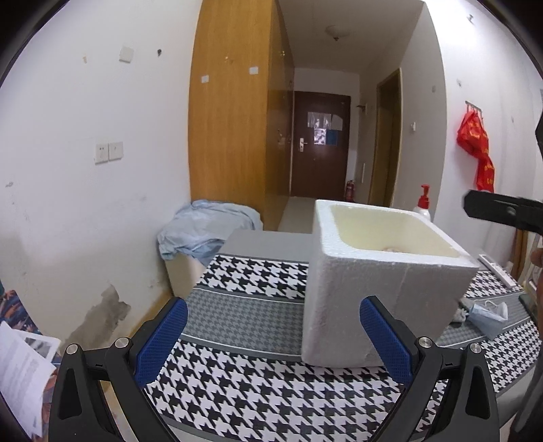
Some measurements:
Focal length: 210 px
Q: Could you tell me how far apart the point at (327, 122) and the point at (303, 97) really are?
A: Close to 25.6 in.
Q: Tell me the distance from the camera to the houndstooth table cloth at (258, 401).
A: 7.1 in from the camera.
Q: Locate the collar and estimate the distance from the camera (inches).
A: I can't spot any collar.
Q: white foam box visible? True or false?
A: True.
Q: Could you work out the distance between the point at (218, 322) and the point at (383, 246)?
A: approx 11.3 in
